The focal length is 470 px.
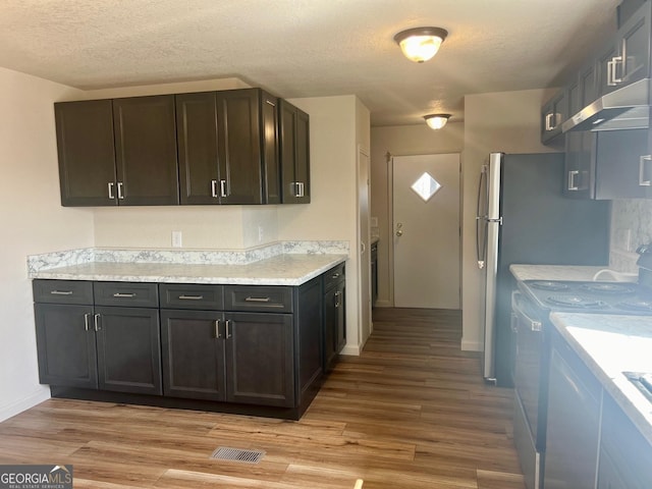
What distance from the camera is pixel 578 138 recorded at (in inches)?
113

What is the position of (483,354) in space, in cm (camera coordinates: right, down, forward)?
(123, 86, 372)

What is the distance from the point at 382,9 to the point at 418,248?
404cm

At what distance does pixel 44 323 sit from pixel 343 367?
2.29m

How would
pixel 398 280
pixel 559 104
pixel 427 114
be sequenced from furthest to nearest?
pixel 398 280 → pixel 427 114 → pixel 559 104

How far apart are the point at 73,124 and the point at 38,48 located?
804 mm

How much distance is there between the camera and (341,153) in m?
4.18

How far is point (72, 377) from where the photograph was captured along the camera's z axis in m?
3.32

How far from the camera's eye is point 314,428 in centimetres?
294

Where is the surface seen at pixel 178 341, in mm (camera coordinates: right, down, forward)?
(-967, 639, 3113)

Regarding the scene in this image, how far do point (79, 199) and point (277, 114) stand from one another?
1.60 meters

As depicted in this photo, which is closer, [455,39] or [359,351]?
[455,39]

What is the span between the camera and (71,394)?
11.3 feet

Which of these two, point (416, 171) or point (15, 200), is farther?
point (416, 171)

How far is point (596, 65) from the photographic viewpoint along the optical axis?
7.85 feet

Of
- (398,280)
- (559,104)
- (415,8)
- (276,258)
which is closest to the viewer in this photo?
(415,8)

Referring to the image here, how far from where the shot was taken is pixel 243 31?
2557 mm

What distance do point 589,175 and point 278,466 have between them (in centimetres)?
229

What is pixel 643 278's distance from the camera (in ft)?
7.96

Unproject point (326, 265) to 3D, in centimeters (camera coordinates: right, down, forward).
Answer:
(0, 15, 350)

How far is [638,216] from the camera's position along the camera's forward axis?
2736 millimetres

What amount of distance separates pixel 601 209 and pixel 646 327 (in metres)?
1.80

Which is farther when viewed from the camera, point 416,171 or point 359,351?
point 416,171
